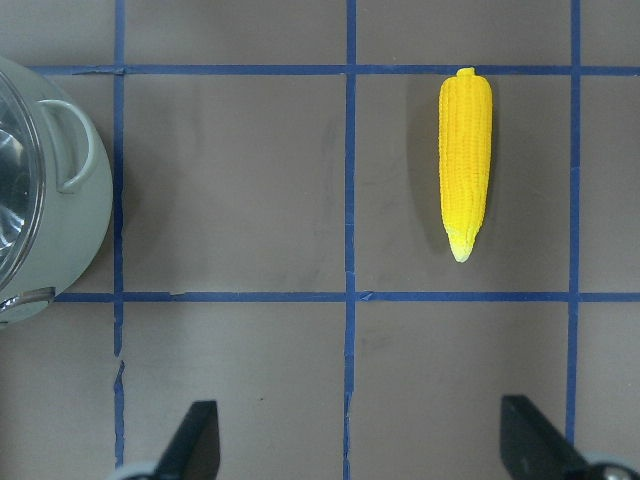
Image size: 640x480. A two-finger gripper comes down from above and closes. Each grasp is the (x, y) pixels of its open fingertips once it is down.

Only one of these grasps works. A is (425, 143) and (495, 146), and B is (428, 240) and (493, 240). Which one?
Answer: A

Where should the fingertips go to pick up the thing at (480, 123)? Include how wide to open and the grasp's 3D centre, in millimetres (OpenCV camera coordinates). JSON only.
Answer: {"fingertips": [[426, 168], [493, 167]], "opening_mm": 69, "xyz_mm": [142, -75, 473]}

